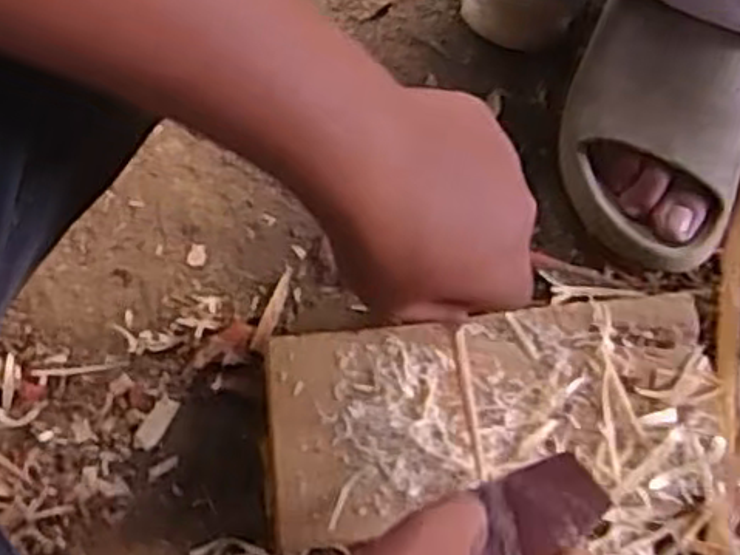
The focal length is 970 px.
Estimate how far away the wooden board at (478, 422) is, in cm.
57.3
